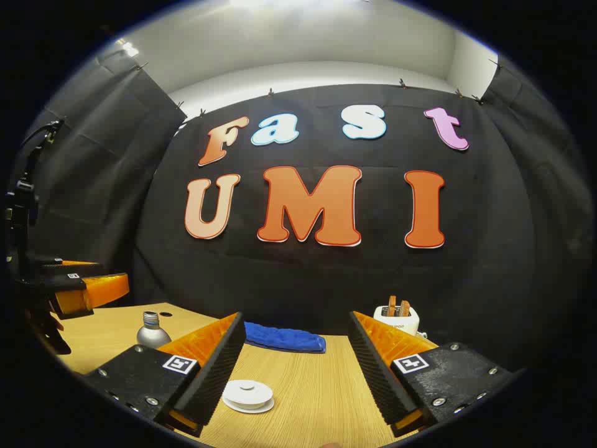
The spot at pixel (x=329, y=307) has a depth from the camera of 60.3 centimeters.
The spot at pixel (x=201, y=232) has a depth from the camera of 76.1 centimeters.
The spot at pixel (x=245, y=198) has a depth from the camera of 74.6 centimeters.
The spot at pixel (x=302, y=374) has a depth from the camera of 34.0 centimeters.
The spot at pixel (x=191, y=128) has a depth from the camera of 98.1 centimeters.
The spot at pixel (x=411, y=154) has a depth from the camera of 59.6 centimeters.
